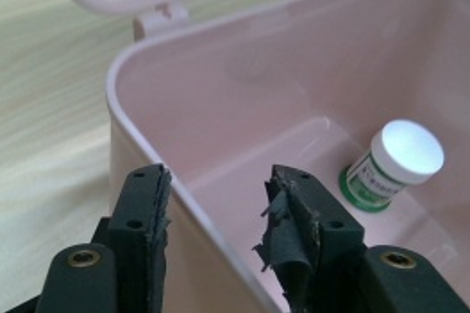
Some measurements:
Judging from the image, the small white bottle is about 0.064 metres long.
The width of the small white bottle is 0.032 metres.
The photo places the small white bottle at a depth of 0.226 metres.
